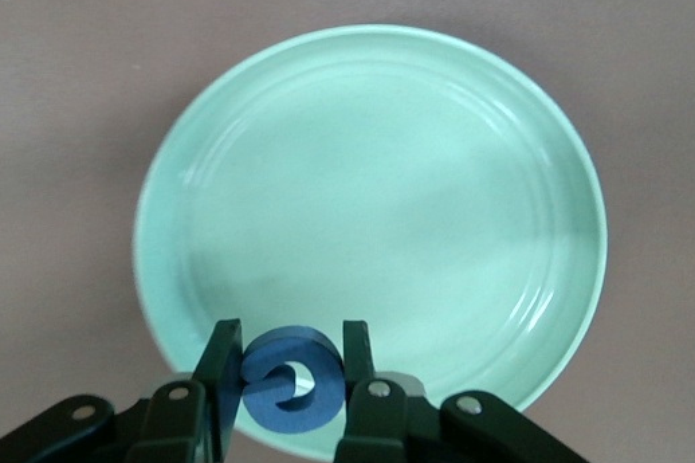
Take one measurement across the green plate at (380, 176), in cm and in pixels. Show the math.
Physical span: about 19.1 cm
Opposite edges: (146, 179), (605, 239)
Span in the image = sqrt((605 - 146)^2 + (239 - 179)^2) = 463 px
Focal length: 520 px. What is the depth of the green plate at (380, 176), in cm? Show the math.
Depth = focal length * physical span / span in the image = 520 * 19.1 / 463 = 21.5 cm
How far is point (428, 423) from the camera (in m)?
0.111
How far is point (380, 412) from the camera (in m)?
0.108
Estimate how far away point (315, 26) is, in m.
0.223
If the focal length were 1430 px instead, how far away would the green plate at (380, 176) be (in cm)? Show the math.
Depth = focal length * physical span / span in the image = 1430 * 19.1 / 463 = 59.0 cm
